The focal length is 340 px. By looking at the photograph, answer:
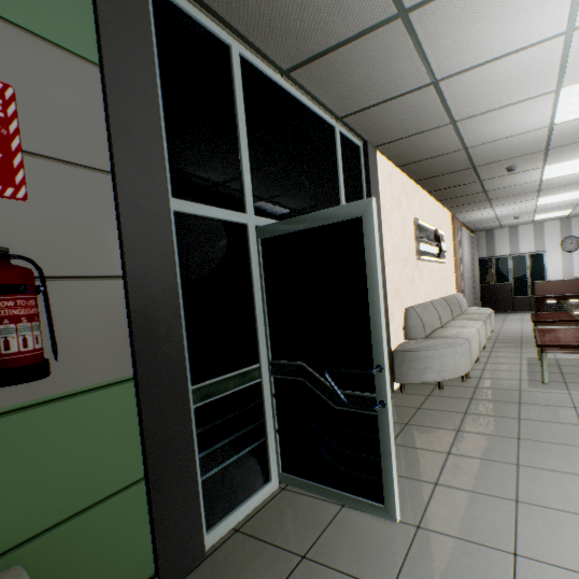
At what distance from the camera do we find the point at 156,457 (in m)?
1.75

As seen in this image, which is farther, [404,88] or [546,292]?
[546,292]

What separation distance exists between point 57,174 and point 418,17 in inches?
98.8

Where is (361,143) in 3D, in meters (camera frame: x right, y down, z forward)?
(0.92, -1.83, 4.43)

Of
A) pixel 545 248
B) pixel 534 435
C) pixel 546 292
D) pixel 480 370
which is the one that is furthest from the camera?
pixel 545 248

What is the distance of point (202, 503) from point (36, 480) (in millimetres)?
935

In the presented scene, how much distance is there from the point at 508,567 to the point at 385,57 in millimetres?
3505

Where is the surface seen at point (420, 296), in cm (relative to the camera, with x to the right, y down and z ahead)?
(241, 15, 617)

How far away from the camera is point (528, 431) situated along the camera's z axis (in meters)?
3.00

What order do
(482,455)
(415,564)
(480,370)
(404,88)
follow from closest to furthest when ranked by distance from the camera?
1. (415,564)
2. (482,455)
3. (404,88)
4. (480,370)

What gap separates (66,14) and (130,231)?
0.96m

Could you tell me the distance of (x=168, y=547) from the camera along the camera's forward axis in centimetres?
175

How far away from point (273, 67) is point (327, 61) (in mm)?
438

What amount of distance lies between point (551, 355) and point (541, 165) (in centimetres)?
329

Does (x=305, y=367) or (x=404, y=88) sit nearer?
(x=305, y=367)

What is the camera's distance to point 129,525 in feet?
5.36

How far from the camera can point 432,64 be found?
116 inches

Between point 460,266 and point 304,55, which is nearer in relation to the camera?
point 304,55

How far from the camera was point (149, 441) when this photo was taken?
1727 millimetres

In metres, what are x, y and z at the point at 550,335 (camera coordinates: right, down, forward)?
(3.83, 0.68, 4.79)

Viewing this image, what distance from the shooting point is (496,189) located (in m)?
7.24

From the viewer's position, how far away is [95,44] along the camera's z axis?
1745 millimetres

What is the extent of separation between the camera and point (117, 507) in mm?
1599
